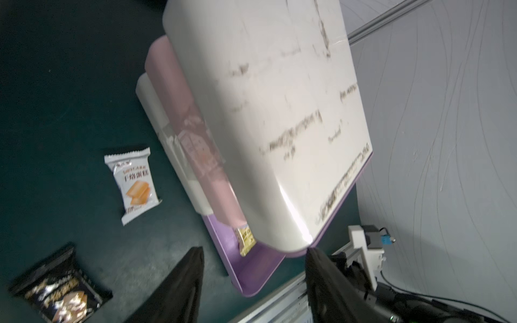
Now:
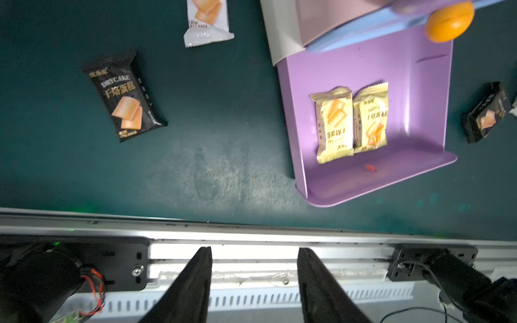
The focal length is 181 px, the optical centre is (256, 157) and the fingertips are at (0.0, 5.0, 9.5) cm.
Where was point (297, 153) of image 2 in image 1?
[225, 258]
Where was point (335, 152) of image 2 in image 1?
[250, 243]
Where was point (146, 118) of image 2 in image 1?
[92, 303]
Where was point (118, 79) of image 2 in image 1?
[58, 283]
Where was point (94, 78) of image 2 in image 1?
[30, 297]
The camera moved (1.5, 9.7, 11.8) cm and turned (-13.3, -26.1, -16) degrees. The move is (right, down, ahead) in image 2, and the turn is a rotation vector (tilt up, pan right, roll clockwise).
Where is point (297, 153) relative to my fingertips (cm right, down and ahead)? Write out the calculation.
In image 1: (225, 258)
Lens distortion: small, but non-square pixels can throw off triangulation
Depth ~ 21.6 cm
Right of the camera = (x - centre x) * depth / focal length = (297 - 256) * 21.6 / 181 = 4.9 cm
Down from the camera = (y - centre y) * depth / focal length = (153 - 157) * 21.6 / 181 = -0.5 cm
Offset = (right, down, depth) - fingertips = (4.9, -0.5, 21.6) - (0.0, 5.0, 9.5) = (4.9, -5.5, 12.1) cm
Would the fingertips close on that exact spot? no
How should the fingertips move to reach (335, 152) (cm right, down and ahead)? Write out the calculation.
In image 1: (250, 243)
Lens distortion: small, but non-square pixels can throw off triangulation
Depth ~ 24.8 cm
Right of the camera = (x - centre x) * depth / focal length = (335 - 256) * 24.8 / 181 = 10.8 cm
Down from the camera = (y - centre y) * depth / focal length = (152 - 157) * 24.8 / 181 = -0.7 cm
Offset = (right, down, depth) - fingertips = (10.8, -0.7, 24.8) - (0.0, 5.0, 9.5) = (10.8, -5.7, 15.3) cm
Would the fingertips close on that exact spot? no
